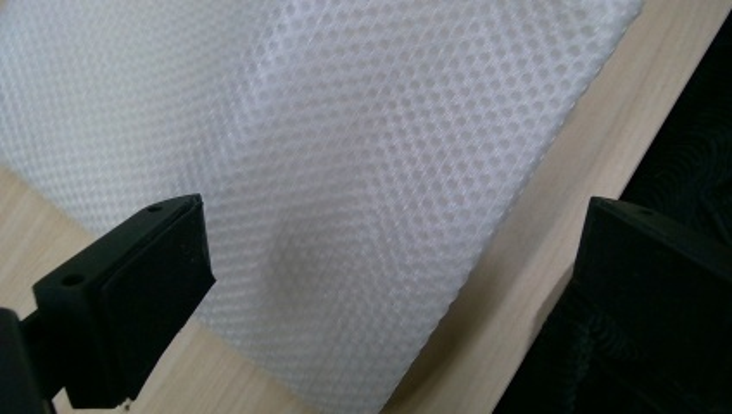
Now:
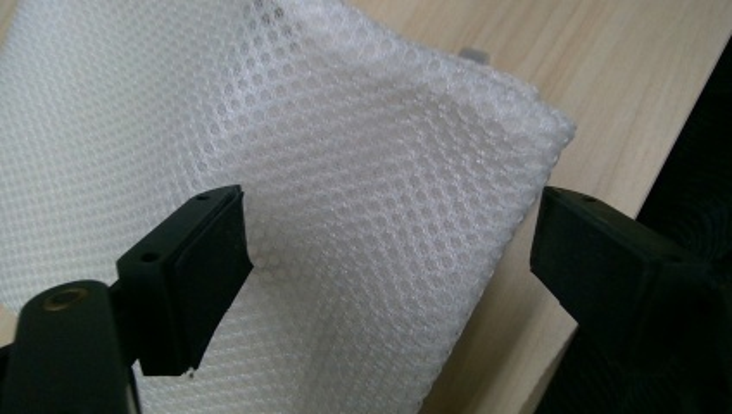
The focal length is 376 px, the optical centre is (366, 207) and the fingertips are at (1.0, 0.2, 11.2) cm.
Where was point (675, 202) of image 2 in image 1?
[685, 131]
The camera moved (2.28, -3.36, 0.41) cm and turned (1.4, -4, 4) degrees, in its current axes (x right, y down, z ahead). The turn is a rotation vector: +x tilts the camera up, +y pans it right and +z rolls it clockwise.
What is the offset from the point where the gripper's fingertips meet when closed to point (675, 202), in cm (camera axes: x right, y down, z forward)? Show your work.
Match in image 1: (685, 131)
Lens distortion: small
Corrected for the turn = (685, 131) rotated by (-1.4, 4, -4) degrees = (725, 112)
Disparity in y = 112 - 202 = -90 px
Pixels from centre = 112 - 207 = -95 px
Depth = (focal length × move down - pixels from centre × move ahead) / disparity = (376 × (-3.36) - (-95) × 0.41) / (-90) = (-1263.36 - (-38.95)) / (-90) = -1224.41 / (-90) = 13.6 cm
Right of the camera = (x - centre x) × depth / focal length = (675 - 366) × 13.6 / 376 = 11.2 cm
Down from the camera = (y - centre y) × depth / focal length = (202 - 207) × 13.6 / 376 = -0.2 cm
From the fingertips = (right, down, depth) - fingertips = (11.2, -0.2, 13.6) - (1.0, 0.2, 11.2) = (10.2, -0.4, 2.4) cm
Is that point where the fingertips would close? no
